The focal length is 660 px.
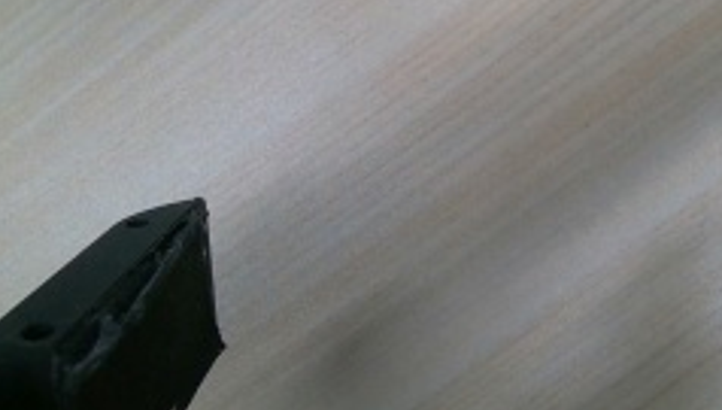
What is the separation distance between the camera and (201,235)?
9.5cm

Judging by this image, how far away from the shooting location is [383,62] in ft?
0.436

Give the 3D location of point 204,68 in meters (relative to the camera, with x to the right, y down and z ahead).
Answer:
(-0.032, -0.028, 0.140)

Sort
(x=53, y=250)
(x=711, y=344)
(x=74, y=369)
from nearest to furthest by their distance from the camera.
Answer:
(x=74, y=369)
(x=711, y=344)
(x=53, y=250)

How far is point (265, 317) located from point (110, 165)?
4.6cm

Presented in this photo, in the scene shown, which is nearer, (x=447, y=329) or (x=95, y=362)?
(x=95, y=362)

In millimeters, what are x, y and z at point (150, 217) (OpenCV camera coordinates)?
(-28, 2, 93)

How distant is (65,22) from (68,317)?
0.100 meters

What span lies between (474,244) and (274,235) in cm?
3.8

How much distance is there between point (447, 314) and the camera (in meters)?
0.120

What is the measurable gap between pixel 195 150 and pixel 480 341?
68 millimetres

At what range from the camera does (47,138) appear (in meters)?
0.144

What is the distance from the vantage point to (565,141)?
12.2 centimetres

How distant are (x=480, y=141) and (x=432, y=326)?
36mm

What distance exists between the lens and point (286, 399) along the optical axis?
0.400 ft

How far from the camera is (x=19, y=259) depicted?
13.8 cm

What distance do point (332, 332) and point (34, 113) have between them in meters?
0.079

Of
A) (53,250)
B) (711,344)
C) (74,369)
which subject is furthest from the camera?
(53,250)

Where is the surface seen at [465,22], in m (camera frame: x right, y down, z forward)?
(0.021, -0.037, 0.132)

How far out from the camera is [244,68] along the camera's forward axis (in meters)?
0.139

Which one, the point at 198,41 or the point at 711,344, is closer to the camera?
the point at 711,344

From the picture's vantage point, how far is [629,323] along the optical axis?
113 mm

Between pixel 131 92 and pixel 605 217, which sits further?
pixel 131 92
